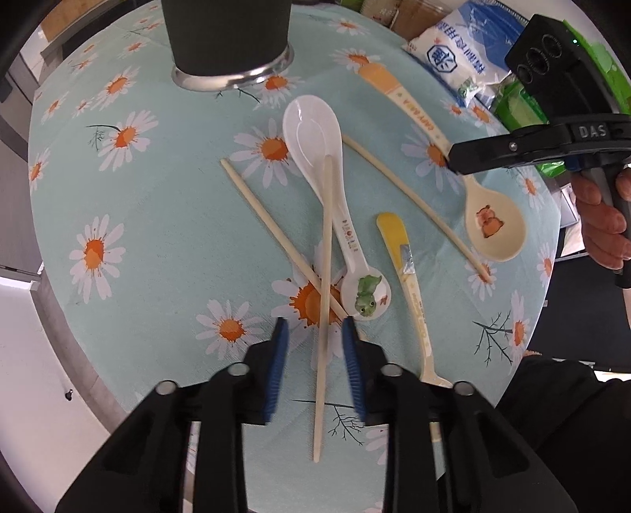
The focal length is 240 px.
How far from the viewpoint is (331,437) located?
4.91 inches

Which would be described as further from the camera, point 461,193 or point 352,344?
point 461,193

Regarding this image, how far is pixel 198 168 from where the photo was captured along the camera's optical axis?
140mm

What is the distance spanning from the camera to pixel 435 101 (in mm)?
190

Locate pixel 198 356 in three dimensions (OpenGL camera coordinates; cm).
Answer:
(-6.9, -5.3, -12.2)

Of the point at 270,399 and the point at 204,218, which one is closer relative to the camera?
the point at 270,399

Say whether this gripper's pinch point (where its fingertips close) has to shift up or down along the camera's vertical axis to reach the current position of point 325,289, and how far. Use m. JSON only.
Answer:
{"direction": "up", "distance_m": 0.020}

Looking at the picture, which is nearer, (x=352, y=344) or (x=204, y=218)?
(x=352, y=344)

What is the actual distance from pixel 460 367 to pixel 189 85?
1.041 feet

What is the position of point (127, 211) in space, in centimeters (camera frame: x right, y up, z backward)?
(-12.9, 3.6, -12.7)

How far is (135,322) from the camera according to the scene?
0.385 ft

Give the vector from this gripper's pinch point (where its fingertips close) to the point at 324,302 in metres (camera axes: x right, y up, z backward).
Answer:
(0.005, 0.013, -0.006)

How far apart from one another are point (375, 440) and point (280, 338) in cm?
10.5

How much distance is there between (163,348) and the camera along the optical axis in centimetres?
11.8

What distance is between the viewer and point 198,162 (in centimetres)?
14.0

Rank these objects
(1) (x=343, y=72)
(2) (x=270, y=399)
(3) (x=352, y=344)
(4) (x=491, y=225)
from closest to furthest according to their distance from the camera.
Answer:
1. (2) (x=270, y=399)
2. (3) (x=352, y=344)
3. (4) (x=491, y=225)
4. (1) (x=343, y=72)

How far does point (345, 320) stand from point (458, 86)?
28.6 cm

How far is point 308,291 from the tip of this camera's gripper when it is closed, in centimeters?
2.1

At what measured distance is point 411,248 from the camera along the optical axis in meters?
0.154

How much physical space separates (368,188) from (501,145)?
3.67 inches

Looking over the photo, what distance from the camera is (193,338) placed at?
0.123m

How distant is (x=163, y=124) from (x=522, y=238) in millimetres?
267

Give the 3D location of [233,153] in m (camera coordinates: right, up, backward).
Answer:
(-0.056, 0.074, -0.145)

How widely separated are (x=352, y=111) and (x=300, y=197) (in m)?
0.093

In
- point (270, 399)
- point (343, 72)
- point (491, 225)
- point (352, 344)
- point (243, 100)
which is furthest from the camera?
point (343, 72)

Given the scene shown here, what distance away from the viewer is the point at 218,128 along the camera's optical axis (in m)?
0.147

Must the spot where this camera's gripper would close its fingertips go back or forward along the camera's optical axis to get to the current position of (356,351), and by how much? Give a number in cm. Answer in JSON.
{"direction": "back", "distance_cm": 3.7}
